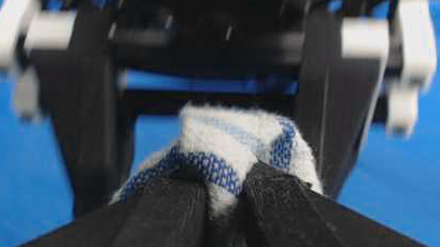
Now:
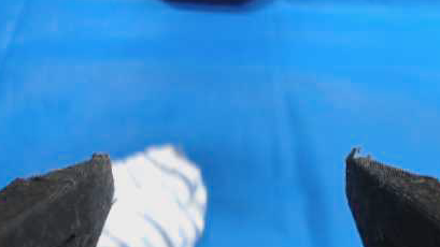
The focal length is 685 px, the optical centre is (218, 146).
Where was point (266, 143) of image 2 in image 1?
hidden
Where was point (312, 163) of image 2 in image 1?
out of view
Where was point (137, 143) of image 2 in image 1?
hidden
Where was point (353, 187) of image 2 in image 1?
on the gripper
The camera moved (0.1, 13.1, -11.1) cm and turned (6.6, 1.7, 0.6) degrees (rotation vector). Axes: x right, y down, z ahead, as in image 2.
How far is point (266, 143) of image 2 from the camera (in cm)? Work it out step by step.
In image 1: hidden, so can't triangulate
Estimated depth ~ 59.0 cm
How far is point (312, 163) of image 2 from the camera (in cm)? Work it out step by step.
In image 1: out of view, so can't triangulate
Estimated depth ~ 57.2 cm
